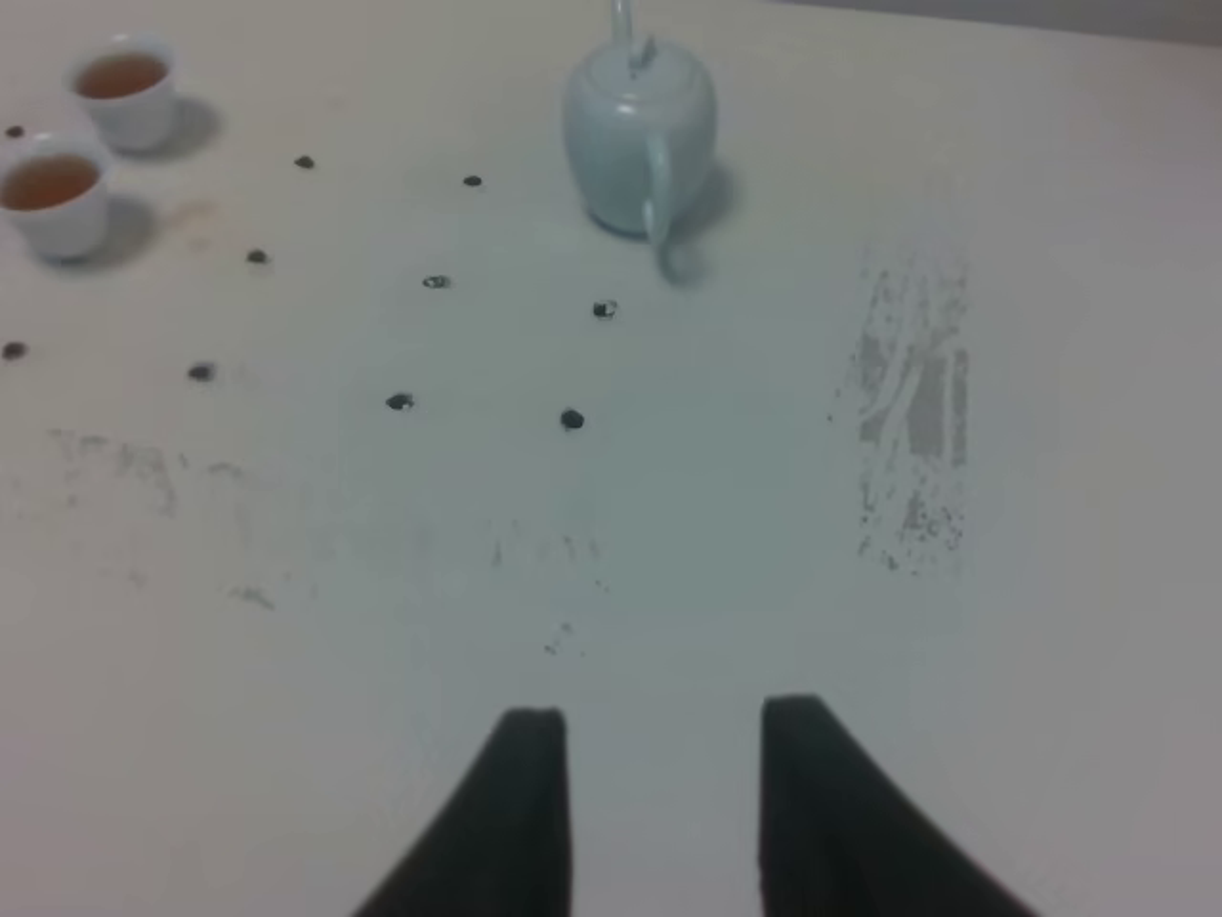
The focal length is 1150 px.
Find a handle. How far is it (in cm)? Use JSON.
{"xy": [659, 209], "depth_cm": 50.5}
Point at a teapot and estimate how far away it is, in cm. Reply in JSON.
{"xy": [638, 96], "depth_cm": 49.1}
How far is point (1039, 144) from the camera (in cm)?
58.6
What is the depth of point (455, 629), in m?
0.405
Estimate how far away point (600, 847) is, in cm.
35.3
